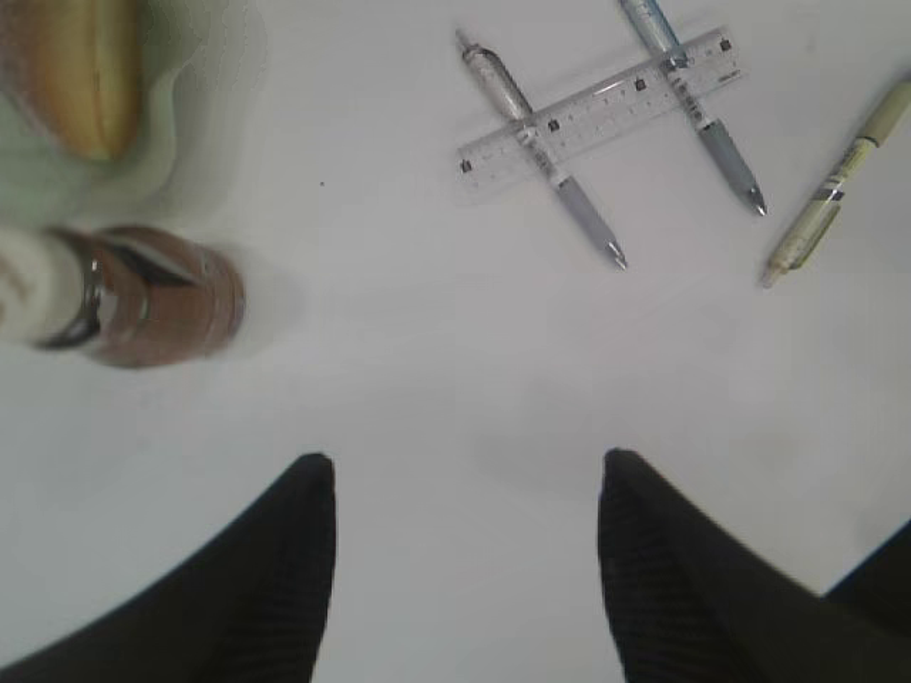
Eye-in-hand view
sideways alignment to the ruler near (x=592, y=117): 6.6 cm right
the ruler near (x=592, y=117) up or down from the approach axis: up
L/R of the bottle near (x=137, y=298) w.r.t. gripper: left
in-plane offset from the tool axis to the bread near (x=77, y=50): 16.4 cm left, then 7.1 cm up
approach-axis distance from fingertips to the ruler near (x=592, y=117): 27.5 cm
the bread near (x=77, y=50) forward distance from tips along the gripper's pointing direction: 21.7 cm
